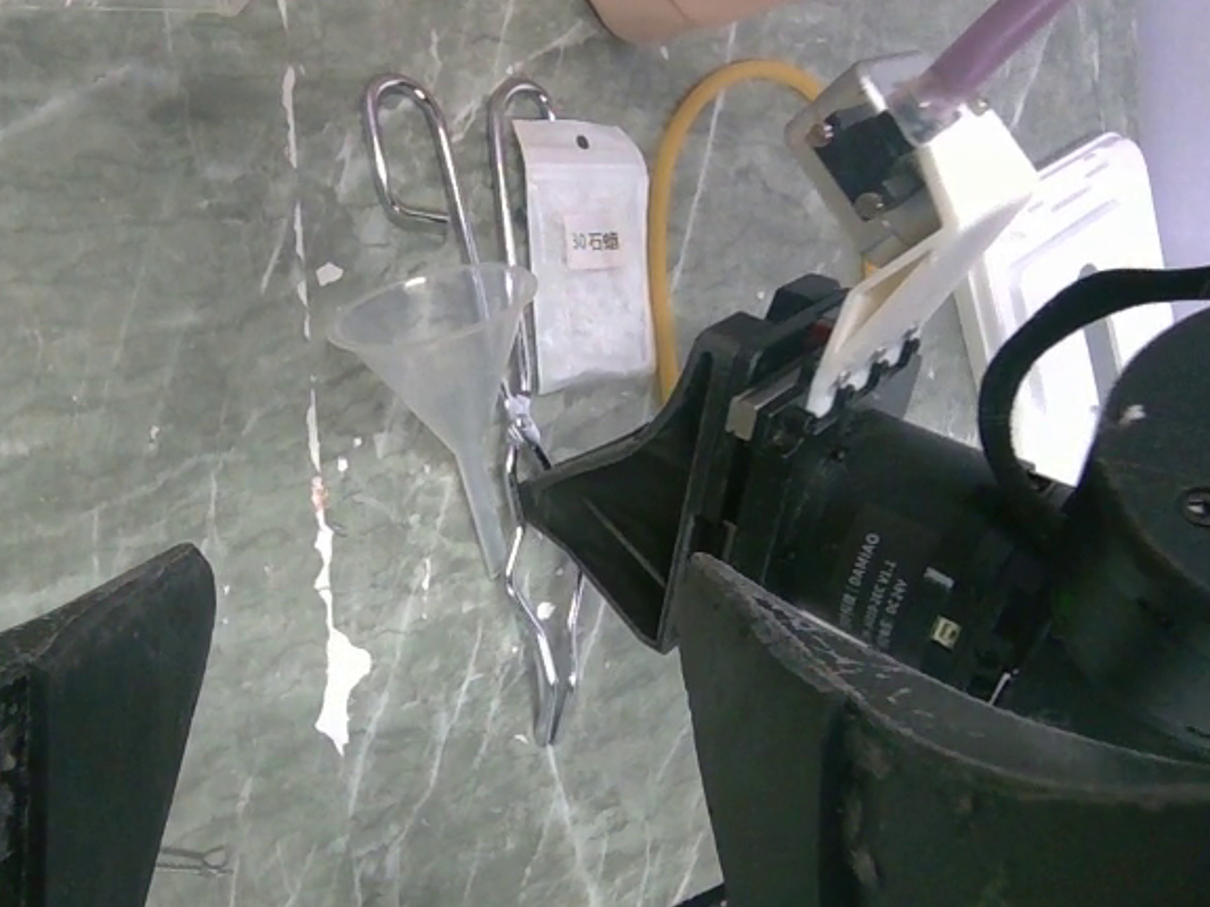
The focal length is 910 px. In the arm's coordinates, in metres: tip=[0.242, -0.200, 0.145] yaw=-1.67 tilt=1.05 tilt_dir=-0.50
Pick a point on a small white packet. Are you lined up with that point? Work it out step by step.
Small white packet: at (582, 156)
Spot straight below the gripper: (192, 533)
Gap right in the picture ≈ 0.132 m
Gap up in the picture ≈ 0.135 m
Picture right, in the arm's axes = (cos(yaw), sin(yaw)) = (cos(-1.67), sin(-1.67)) = (-0.099, -0.995)
Picture up, in the arm's axes = (-sin(yaw), cos(yaw)) = (0.995, -0.099)
Move = gap right × picture right + gap up × picture up = 0.132 × (-0.099, -0.995) + 0.135 × (0.995, -0.099) = (0.121, -0.145) m
Goal = tip + move = (0.242, -0.200) + (0.121, -0.145) = (0.363, -0.345) m
Distance to move = √(0.121² + (-0.145)²) = 0.189 m
Lined up (within 0.02 m)? 0.189 ≥ 0.02, so no
